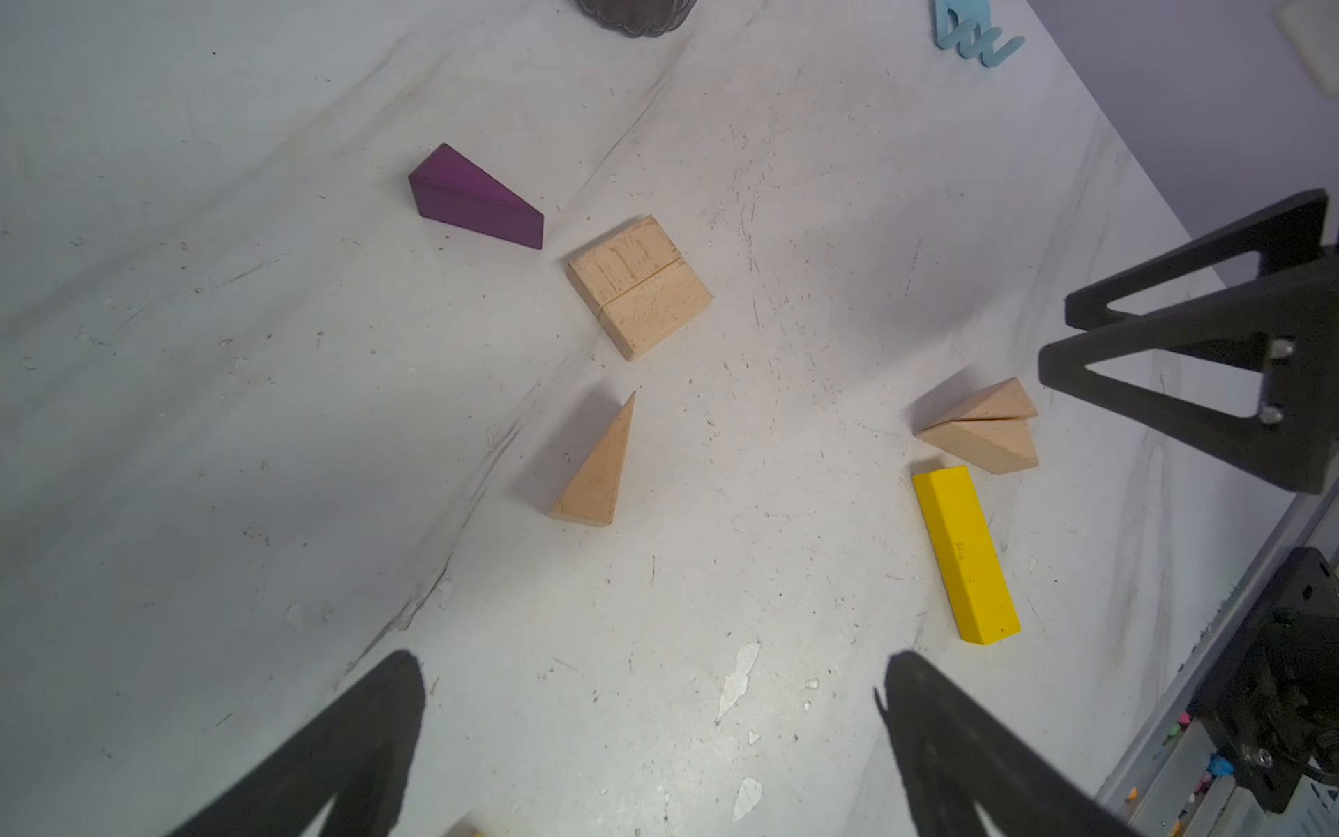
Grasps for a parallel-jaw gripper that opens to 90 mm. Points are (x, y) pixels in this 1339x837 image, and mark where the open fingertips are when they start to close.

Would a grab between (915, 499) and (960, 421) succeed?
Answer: No

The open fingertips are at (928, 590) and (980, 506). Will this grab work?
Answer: Yes

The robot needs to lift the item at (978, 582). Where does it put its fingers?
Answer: [[921, 590], [993, 524]]

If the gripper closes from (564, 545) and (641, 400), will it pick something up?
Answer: Yes

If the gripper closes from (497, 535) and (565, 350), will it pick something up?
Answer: No

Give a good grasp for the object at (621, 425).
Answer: [[569, 444], [638, 496]]

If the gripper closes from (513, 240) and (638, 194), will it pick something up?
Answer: No

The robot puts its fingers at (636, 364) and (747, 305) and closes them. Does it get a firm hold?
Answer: No

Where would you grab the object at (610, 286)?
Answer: [[580, 329], [690, 260]]

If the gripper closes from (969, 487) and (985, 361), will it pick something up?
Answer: Yes

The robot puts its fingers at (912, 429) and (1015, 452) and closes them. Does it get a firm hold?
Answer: Yes

